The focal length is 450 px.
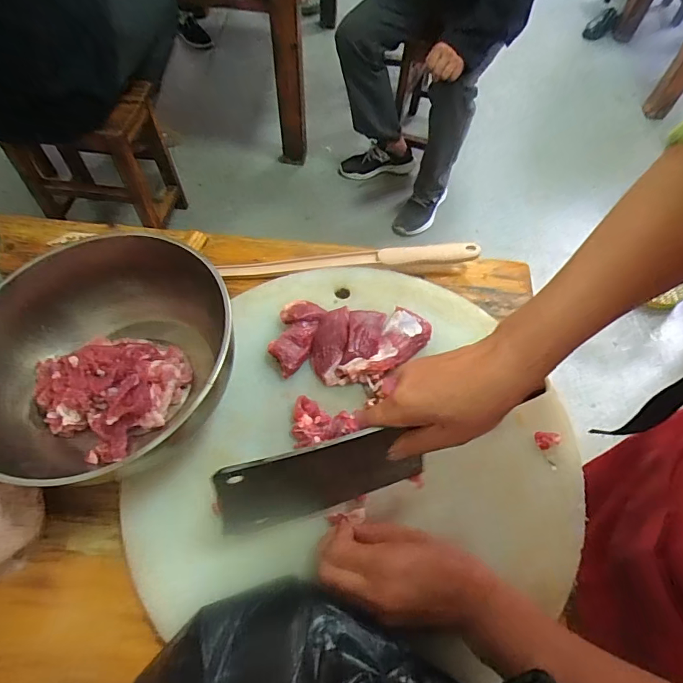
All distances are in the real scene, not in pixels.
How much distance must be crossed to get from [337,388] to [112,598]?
0.872 ft

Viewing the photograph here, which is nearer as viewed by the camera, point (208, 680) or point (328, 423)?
point (208, 680)

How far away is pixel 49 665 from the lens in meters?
0.352

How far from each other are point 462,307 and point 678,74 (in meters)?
2.233

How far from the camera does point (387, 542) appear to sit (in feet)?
1.129

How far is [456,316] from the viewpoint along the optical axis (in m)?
0.498

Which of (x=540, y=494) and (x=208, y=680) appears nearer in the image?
(x=208, y=680)

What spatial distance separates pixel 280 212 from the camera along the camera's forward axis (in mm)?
1701

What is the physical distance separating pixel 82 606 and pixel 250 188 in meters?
1.566

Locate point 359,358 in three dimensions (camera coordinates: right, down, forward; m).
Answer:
(0.018, 0.017, 0.449)

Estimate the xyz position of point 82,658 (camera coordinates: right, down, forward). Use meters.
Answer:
(-0.205, 0.251, 0.356)

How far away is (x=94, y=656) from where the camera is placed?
35.7 centimetres

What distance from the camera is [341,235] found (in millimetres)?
1687

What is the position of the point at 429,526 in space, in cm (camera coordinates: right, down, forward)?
(7.7, 16.1, 39.2)

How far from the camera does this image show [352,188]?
5.959ft

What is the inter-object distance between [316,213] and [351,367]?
140.4 centimetres

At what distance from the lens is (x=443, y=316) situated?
19.58 inches

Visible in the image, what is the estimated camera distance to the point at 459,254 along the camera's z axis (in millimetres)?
536

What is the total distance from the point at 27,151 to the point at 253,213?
0.687m

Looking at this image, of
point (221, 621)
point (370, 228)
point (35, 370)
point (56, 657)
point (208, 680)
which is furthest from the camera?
point (370, 228)

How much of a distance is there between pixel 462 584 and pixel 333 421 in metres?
0.173

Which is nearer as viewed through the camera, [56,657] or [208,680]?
[208,680]

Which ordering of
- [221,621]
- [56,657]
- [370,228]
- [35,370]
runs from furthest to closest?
[370,228]
[35,370]
[56,657]
[221,621]
